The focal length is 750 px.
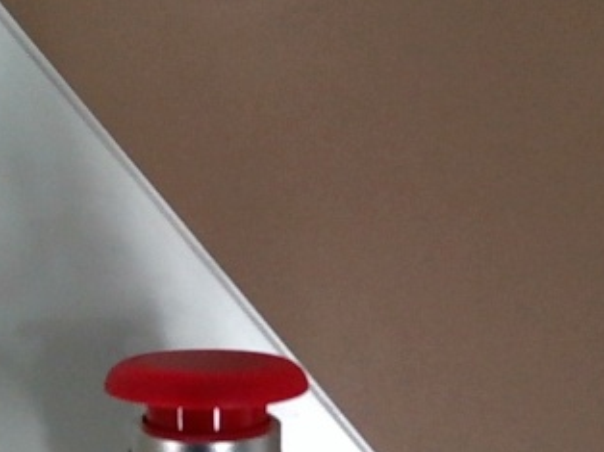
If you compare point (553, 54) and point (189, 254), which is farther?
point (553, 54)

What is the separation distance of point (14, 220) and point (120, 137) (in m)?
0.15

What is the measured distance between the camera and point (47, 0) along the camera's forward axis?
0.39 m

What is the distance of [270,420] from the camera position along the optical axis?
139 millimetres

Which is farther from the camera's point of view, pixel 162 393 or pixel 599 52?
pixel 599 52

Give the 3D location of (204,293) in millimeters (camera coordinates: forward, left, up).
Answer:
(251, 33, -23)

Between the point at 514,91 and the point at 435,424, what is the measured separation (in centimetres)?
18.4

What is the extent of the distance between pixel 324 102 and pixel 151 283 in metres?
0.19

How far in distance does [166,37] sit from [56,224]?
0.18 meters

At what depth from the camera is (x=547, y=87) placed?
0.42 metres

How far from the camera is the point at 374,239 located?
1.297ft

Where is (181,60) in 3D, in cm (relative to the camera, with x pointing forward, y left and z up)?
(39.4, 6.3, 8.5)

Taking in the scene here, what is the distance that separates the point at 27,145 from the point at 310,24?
203 mm

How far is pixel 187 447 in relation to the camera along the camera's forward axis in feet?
0.42

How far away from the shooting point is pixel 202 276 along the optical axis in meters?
0.25

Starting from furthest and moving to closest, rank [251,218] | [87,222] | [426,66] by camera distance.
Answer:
[426,66] → [251,218] → [87,222]

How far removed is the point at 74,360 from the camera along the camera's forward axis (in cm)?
24.0

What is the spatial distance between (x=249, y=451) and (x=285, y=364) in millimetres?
20

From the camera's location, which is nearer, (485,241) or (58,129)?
(58,129)

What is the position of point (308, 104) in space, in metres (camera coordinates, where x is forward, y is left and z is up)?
(0.401, -0.003, 0.063)

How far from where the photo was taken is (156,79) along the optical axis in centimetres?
39.1

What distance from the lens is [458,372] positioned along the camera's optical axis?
391 mm

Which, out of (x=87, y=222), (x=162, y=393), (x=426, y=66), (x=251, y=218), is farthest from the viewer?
(x=426, y=66)
